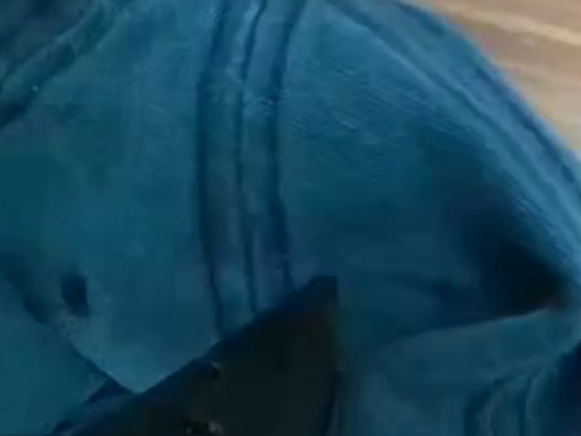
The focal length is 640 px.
> I want to know how far the spot at pixel column 501, row 373 is from the camera. I need it in mm. No need to be exact.
96
> Who's farther from the camera here, the spot at pixel column 89, row 358 or the spot at pixel column 450, row 358?
spot at pixel column 89, row 358
> Work out how far the spot at pixel column 481, row 413 is from the camera's viewpoint. I need it in mm. No need to be exact.
99
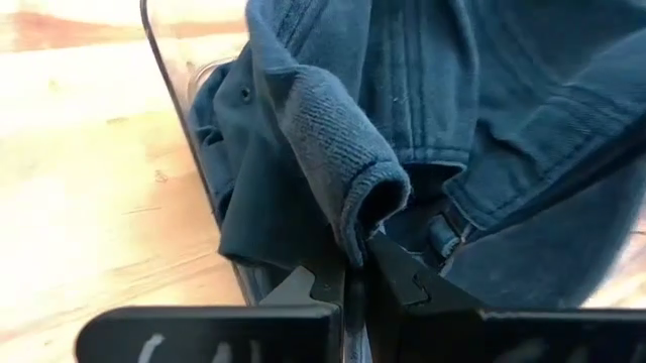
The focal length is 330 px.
> I want to know how far the spot at pixel column 106, row 66 is from the camera. I need it in mm. No need to be exact.
203
> Who's farther from the camera here, the spot at pixel column 496, row 66 or the spot at pixel column 321, row 170?
spot at pixel column 496, row 66
> Work out how far the spot at pixel column 443, row 102 is from the camera's viewpoint. I need it in mm. No need to be exact.
164
